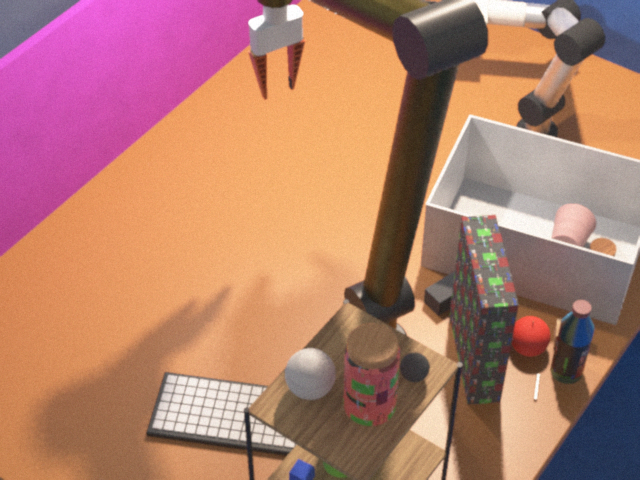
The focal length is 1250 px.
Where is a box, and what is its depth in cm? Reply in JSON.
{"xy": [482, 309], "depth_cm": 197.6}
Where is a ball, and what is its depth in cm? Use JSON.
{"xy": [414, 367], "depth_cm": 163.8}
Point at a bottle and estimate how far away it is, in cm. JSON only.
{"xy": [573, 344], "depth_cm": 211.8}
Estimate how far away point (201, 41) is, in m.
2.662
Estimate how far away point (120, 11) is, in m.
2.380
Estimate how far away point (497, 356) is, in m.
2.073
